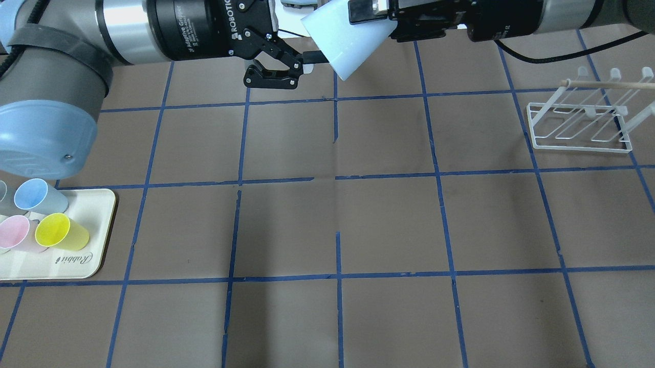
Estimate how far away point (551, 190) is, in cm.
83.8
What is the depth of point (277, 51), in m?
0.368
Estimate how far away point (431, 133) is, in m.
0.919
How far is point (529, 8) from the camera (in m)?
0.333
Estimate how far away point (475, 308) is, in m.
0.744
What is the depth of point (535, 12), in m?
0.335
